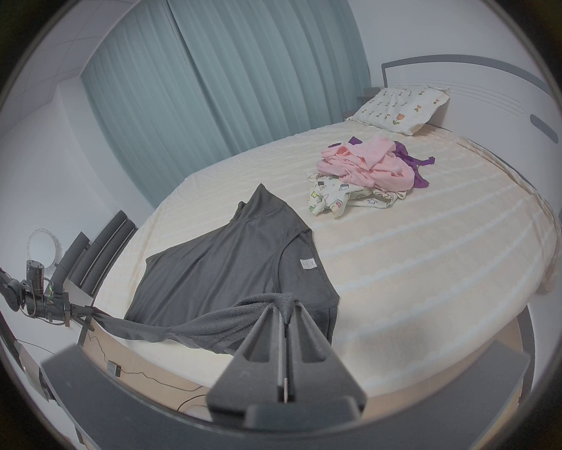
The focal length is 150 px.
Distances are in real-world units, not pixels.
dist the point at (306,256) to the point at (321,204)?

13.4 cm

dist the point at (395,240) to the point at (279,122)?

154.6 cm

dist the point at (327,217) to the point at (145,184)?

262.3 cm

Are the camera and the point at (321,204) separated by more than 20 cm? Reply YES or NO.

YES

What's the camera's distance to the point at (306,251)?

30.8 cm

